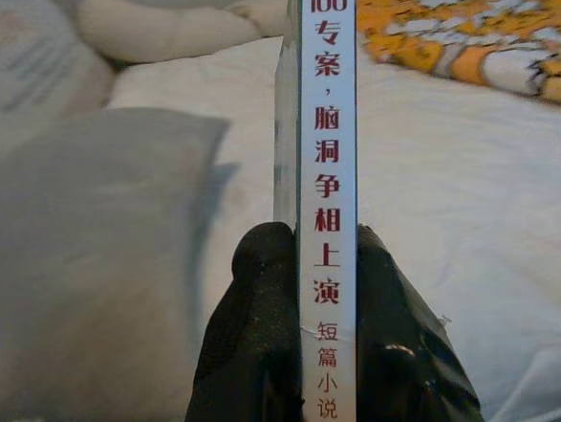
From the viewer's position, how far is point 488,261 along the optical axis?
42.2 centimetres

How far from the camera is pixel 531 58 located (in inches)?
28.26

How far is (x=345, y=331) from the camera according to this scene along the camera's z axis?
0.06 m

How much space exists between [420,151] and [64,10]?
932 millimetres

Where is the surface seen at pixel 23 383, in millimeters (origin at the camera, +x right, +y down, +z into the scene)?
(-167, 112, 249)

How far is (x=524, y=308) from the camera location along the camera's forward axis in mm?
388

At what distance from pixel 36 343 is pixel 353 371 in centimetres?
26.4

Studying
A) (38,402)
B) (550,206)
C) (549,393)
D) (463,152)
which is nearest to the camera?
(38,402)

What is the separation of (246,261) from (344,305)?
2.2 centimetres

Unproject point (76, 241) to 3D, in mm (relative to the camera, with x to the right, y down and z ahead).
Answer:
(-160, 24, 302)

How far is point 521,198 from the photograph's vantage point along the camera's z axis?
1.620 feet

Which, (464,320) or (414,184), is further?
(414,184)

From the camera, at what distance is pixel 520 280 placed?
15.97 inches

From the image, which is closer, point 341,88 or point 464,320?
point 341,88

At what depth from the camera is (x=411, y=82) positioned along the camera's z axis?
0.81 meters

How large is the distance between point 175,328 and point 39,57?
718mm

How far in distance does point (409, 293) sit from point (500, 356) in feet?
1.23

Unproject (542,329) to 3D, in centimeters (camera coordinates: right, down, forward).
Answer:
(25.8, 11.7, 37.8)

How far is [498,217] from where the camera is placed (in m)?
0.47

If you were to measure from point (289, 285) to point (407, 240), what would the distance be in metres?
0.41

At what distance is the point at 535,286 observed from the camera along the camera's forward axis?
401mm

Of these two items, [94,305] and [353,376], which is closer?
[353,376]

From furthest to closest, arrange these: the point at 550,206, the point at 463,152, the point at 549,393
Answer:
1. the point at 463,152
2. the point at 550,206
3. the point at 549,393
